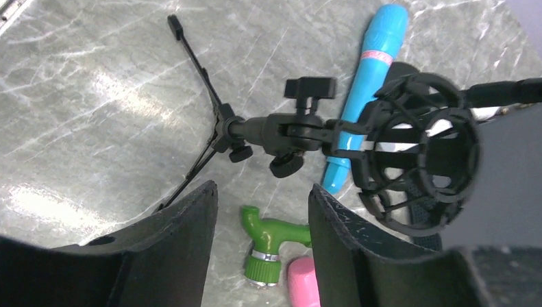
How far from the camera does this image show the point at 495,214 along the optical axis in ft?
1.37

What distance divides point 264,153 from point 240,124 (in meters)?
0.11

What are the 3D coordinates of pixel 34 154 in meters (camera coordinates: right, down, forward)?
(-0.203, 0.001, 0.255)

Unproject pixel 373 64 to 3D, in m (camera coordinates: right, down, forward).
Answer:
(0.120, -0.104, 0.343)

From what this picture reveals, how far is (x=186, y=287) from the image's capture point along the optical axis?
0.320ft

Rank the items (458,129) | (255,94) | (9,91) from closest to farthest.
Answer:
1. (458,129)
2. (9,91)
3. (255,94)

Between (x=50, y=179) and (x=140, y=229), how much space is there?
235 millimetres

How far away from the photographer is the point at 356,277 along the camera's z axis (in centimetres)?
6.4

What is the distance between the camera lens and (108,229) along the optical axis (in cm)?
28.2

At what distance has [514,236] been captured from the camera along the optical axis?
43.8 cm

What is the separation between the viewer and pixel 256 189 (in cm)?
33.5

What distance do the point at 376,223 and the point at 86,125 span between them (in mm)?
352

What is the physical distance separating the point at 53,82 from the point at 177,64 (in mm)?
106

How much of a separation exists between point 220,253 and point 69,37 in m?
0.25

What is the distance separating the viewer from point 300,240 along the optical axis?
0.34 meters

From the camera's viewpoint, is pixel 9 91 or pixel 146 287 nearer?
pixel 146 287

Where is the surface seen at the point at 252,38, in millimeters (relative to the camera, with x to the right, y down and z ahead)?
(-20, -125, 319)

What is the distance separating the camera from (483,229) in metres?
0.41

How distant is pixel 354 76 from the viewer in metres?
0.37

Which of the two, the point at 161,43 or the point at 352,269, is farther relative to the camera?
the point at 161,43

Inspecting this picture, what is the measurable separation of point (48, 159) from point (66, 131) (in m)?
0.03

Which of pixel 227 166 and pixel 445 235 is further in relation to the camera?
pixel 445 235

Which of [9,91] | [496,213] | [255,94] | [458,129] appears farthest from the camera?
[496,213]
